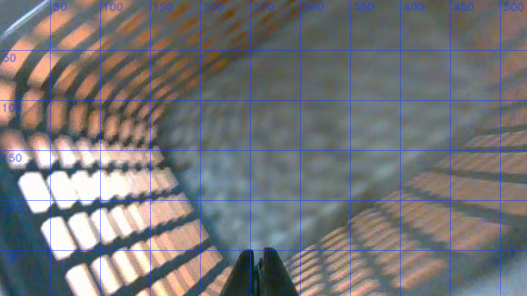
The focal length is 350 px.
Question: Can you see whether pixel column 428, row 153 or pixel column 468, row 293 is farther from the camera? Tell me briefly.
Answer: Pixel column 428, row 153 is further.

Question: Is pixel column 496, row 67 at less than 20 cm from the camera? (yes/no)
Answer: no

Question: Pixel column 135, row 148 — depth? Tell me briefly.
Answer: About 38.0 cm.

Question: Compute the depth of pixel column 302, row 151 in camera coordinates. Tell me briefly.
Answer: About 41.4 cm from the camera.

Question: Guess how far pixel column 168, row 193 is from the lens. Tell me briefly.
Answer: 38.6 cm from the camera.

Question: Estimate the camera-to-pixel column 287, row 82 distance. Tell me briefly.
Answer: It's 42.5 cm away.

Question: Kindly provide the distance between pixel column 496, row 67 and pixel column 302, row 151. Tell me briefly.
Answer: The distance is about 22.5 cm.

